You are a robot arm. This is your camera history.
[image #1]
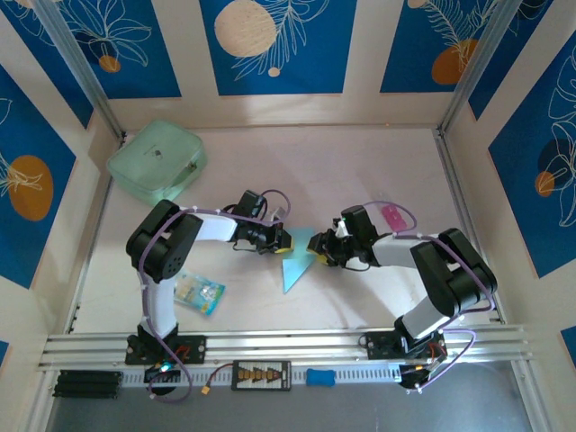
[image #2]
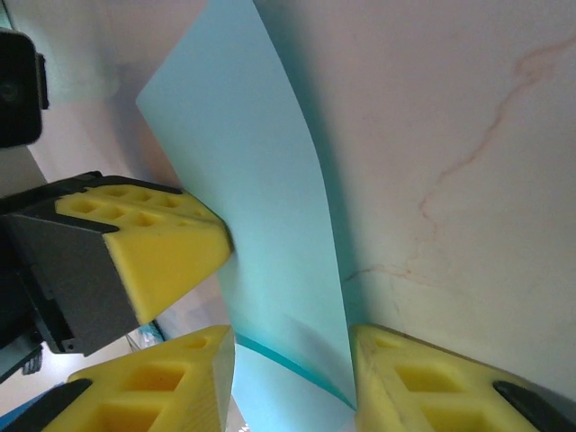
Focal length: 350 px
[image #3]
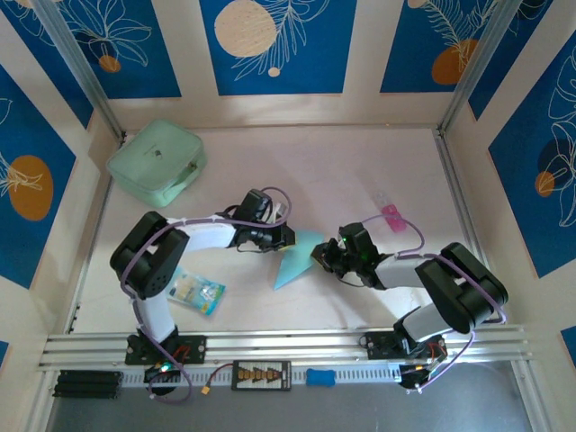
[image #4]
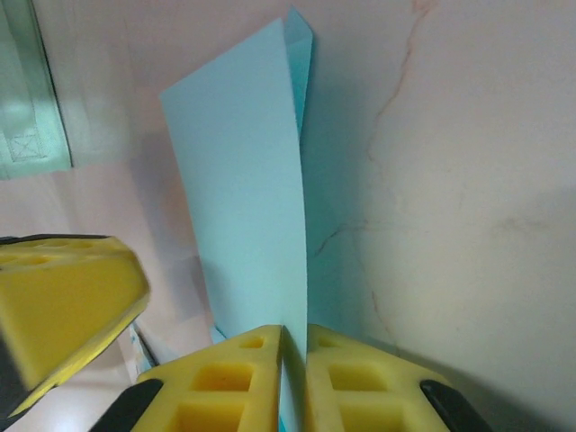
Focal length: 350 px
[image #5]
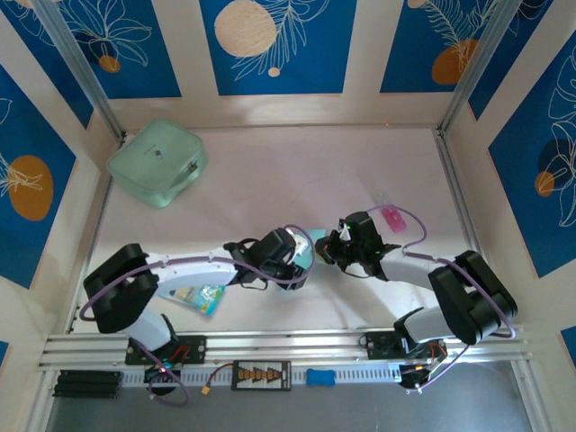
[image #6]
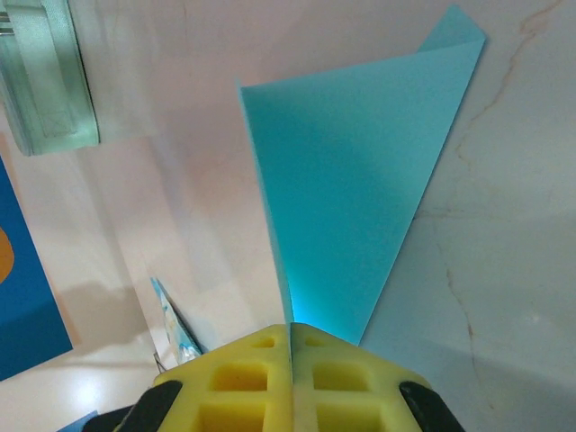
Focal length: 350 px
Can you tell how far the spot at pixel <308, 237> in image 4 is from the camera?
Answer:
The spot at pixel <308, 237> in image 4 lies at roughly 99mm from the camera.
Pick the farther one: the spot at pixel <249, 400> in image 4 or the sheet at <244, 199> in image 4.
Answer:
Comparing how far the spot at pixel <249, 400> in image 4 and the sheet at <244, 199> in image 4 are from the camera, the farther is the sheet at <244, 199> in image 4.
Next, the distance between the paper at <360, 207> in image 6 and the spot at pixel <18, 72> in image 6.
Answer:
Between the paper at <360, 207> in image 6 and the spot at pixel <18, 72> in image 6, the distance is 453mm.
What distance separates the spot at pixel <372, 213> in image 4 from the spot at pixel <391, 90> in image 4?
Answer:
The actual distance between the spot at pixel <372, 213> in image 4 and the spot at pixel <391, 90> in image 4 is close to 26mm.
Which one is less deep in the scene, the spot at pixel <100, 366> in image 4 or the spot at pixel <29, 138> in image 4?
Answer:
Looking at the spot at pixel <100, 366> in image 4 and the spot at pixel <29, 138> in image 4, what sits nearer the lens is the spot at pixel <29, 138> in image 4.
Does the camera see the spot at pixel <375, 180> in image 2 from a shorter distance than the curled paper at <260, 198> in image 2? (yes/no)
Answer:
Yes
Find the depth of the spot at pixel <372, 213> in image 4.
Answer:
Along the camera's viewing axis, the spot at pixel <372, 213> in image 4 is 78mm out.
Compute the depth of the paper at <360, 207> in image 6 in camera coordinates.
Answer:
Relative to the camera, the paper at <360, 207> in image 6 sits at a depth of 115mm.
